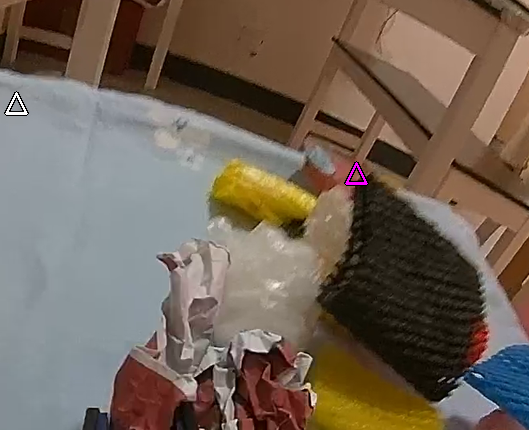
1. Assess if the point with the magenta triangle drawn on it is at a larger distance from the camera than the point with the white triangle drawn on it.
Yes
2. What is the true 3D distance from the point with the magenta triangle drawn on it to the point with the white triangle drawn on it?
9.8in
